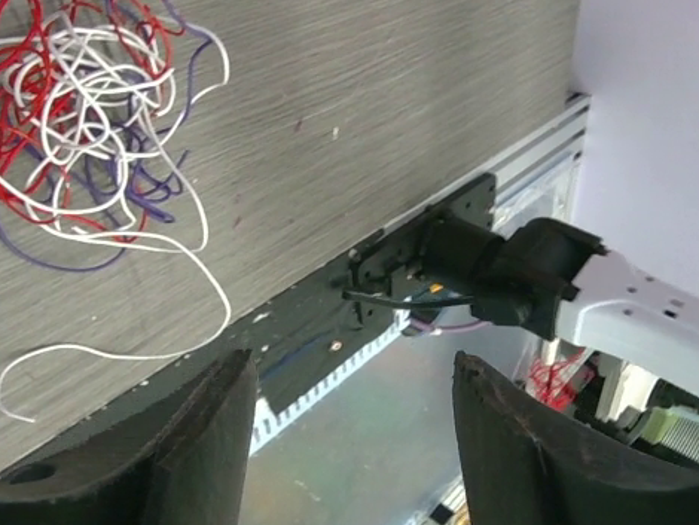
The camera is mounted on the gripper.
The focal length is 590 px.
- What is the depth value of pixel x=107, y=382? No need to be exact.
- From the lens, pixel x=107, y=382 is about 34 centimeters away.
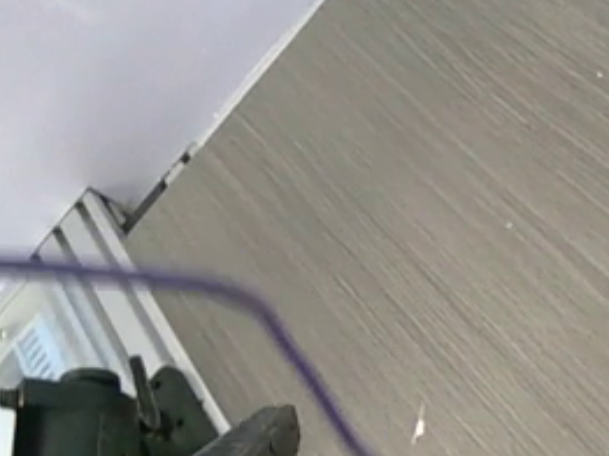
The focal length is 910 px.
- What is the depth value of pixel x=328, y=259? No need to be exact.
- From the lens, pixel x=328, y=259 is about 60 centimeters away.
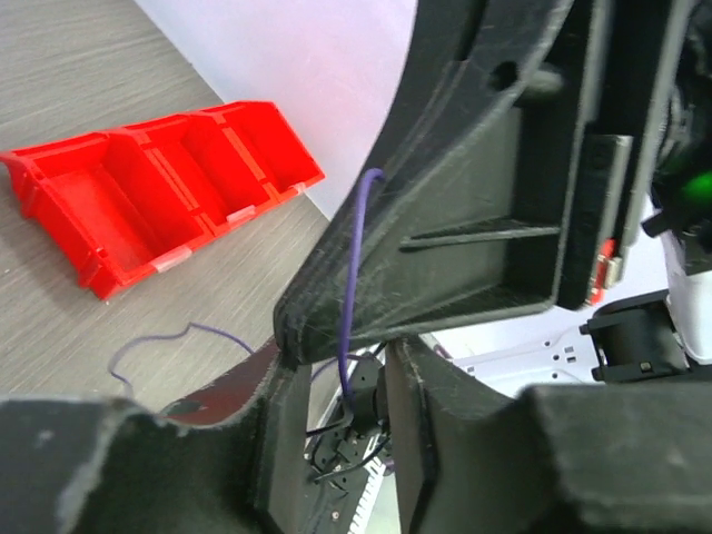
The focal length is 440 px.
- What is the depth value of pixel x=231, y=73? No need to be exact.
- From the lens, pixel x=231, y=73 is about 72 centimeters away.
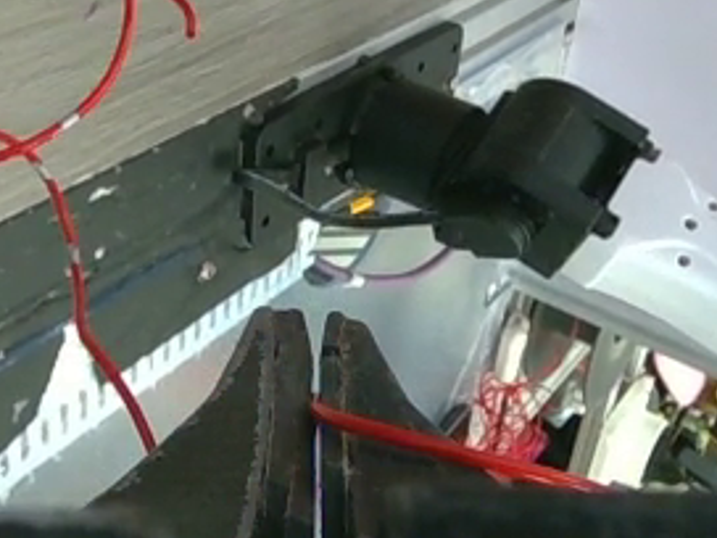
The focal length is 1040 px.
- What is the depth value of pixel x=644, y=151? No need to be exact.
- From the lens, pixel x=644, y=151 is about 49 centimeters away.
